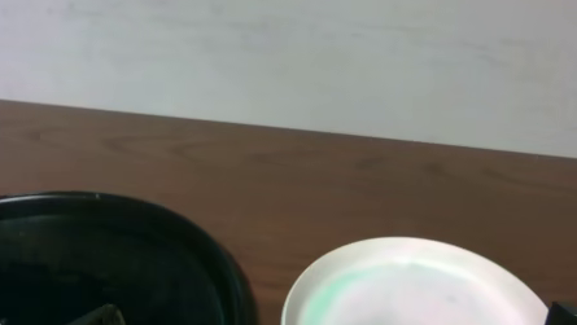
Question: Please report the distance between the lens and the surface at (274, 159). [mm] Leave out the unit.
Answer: 542

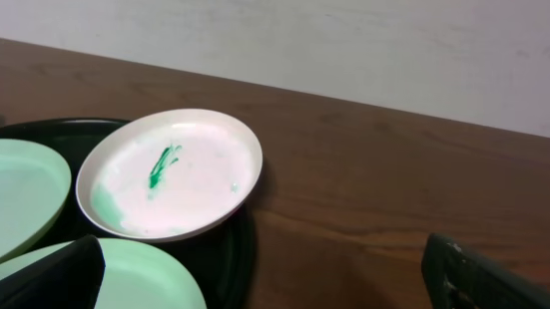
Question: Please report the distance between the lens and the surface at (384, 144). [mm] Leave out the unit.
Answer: 487

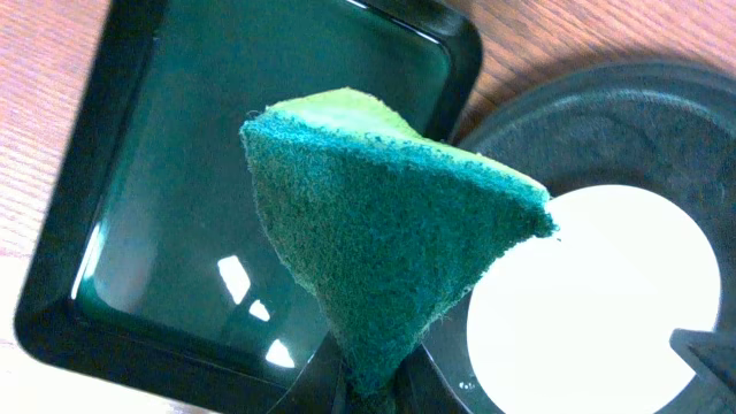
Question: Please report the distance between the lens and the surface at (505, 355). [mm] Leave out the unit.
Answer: 281

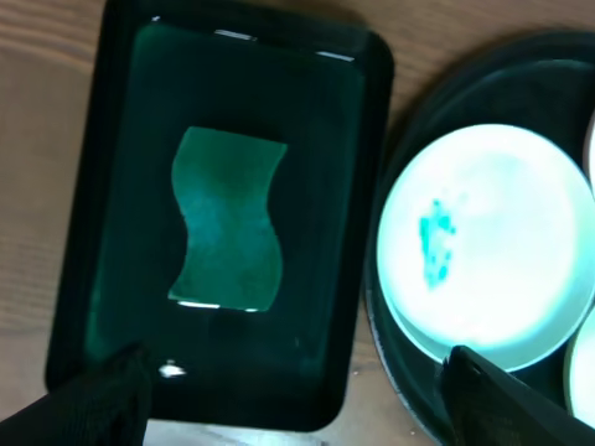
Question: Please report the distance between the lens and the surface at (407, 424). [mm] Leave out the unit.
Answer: 313

